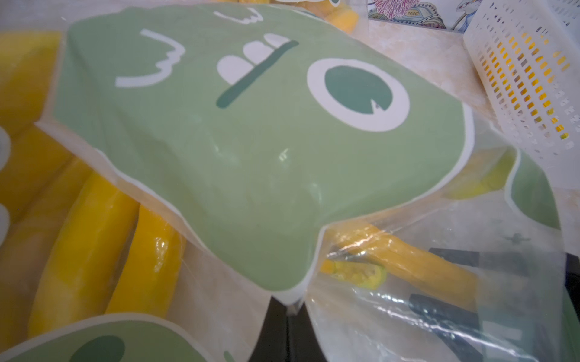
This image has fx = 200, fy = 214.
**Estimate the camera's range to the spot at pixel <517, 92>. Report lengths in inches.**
That's 10.3 in.

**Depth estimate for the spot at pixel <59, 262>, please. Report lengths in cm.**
Looks like 12.1 cm.

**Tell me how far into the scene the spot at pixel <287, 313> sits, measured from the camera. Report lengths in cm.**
Its depth is about 7.2 cm.

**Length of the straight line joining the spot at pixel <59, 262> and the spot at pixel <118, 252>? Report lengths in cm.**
~2.8 cm

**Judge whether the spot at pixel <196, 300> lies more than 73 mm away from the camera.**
Yes

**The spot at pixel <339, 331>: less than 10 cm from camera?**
No

